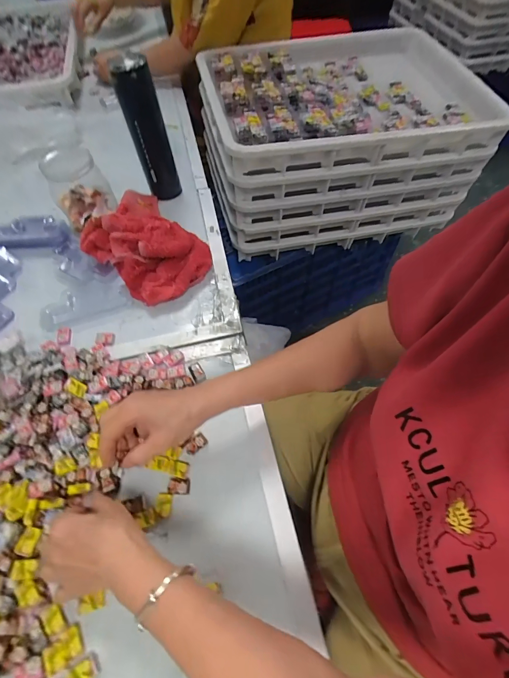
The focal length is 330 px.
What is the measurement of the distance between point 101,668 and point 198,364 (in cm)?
33.1

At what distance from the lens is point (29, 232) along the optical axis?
0.62 meters

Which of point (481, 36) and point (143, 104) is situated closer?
point (143, 104)

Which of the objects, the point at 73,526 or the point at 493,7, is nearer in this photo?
the point at 73,526

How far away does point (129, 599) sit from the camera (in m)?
0.27

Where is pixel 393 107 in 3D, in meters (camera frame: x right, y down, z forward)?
(0.329, -0.548, 0.789)

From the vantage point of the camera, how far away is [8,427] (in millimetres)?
433

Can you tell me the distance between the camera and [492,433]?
206 mm

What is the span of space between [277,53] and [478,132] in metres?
0.52

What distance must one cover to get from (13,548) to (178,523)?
0.583ft

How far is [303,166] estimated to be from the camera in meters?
0.67

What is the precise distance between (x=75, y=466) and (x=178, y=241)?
352 mm

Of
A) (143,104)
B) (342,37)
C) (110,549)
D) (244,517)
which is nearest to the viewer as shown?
(110,549)

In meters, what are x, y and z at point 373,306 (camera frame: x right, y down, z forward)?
(0.145, -0.039, 0.405)

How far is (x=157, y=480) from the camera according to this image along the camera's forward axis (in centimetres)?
40.7

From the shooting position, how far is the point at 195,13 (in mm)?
835

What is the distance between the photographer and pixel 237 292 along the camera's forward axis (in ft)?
2.91

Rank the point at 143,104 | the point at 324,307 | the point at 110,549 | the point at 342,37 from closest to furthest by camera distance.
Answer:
the point at 110,549, the point at 143,104, the point at 342,37, the point at 324,307

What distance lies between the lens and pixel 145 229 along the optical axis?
0.53m

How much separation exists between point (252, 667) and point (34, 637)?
0.26 meters

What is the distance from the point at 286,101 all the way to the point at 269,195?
20.3cm

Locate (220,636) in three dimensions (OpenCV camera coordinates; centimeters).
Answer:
(-2.4, 20.9, 23.4)

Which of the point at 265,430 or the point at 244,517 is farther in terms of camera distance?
the point at 265,430
